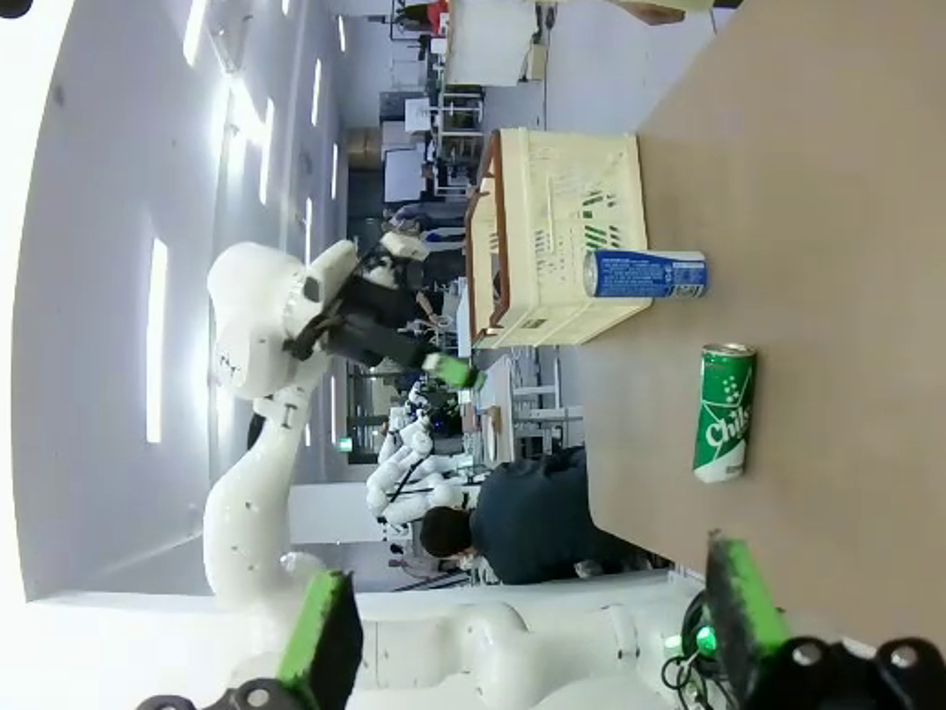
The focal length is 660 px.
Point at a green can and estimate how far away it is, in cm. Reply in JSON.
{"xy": [728, 364], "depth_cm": 60.9}
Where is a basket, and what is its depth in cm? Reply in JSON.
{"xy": [558, 199], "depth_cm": 85.3}
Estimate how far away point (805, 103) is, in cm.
50.3
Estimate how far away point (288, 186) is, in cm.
476.9
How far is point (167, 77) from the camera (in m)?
2.859
